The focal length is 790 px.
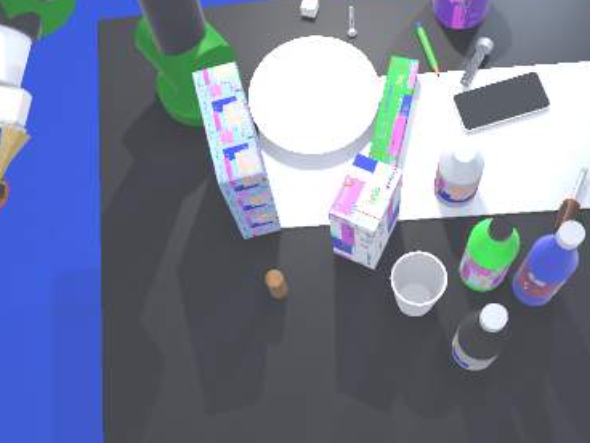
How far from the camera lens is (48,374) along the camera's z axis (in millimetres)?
1796

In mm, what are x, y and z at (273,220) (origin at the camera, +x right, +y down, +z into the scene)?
(-31, -1, 1156)

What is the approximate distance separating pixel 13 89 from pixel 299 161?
1.370 feet

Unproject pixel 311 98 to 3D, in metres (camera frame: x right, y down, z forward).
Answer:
(0.027, -0.192, 1.260)

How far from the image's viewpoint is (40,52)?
2.093 m

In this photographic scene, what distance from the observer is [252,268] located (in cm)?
118.0

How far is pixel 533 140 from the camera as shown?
1205 millimetres

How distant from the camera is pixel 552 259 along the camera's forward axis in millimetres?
966

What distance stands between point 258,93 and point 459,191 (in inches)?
14.00

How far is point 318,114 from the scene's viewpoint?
49.18 inches

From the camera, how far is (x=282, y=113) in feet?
4.120

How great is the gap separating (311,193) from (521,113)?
0.344m

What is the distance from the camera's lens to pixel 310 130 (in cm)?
124.1

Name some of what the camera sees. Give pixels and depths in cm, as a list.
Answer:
- bottle (549, 265): 97.7 cm
- box (236, 150): 101.1 cm
- phone (501, 101): 122.3 cm
